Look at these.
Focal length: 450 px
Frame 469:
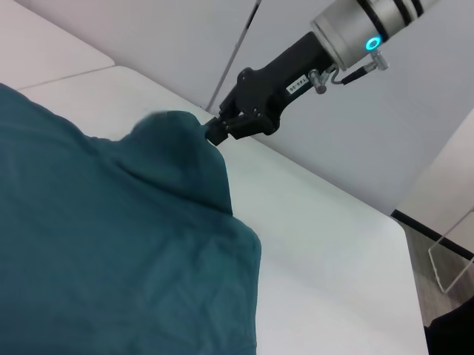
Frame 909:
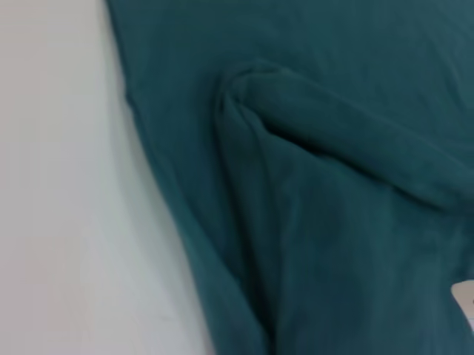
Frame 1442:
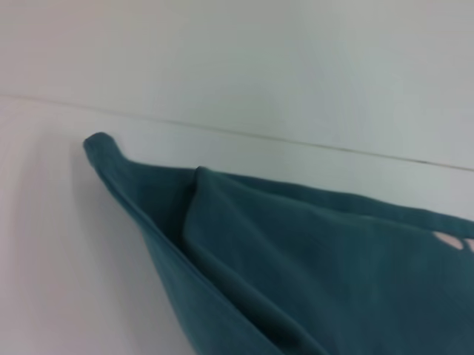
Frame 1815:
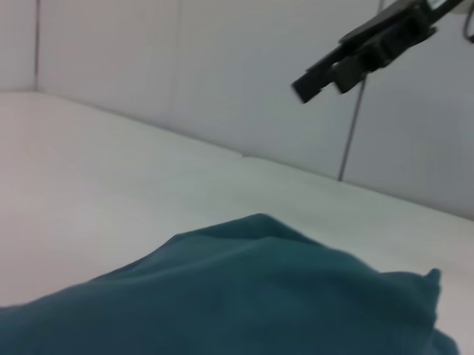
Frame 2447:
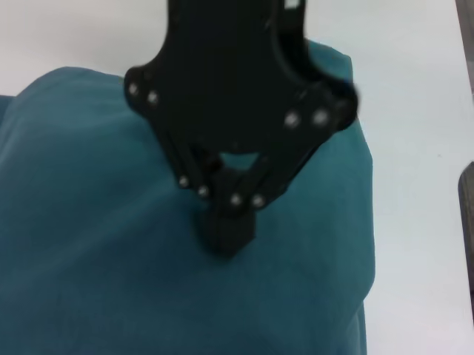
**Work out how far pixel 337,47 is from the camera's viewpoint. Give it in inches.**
17.0 in

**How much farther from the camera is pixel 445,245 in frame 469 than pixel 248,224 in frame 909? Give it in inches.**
94.7 in

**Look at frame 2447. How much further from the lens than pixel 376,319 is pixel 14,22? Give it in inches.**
5.0 in

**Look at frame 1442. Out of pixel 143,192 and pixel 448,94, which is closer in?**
pixel 143,192

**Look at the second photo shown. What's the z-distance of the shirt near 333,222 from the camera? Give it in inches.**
10.3 in

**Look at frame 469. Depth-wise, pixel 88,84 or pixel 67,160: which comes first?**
pixel 67,160

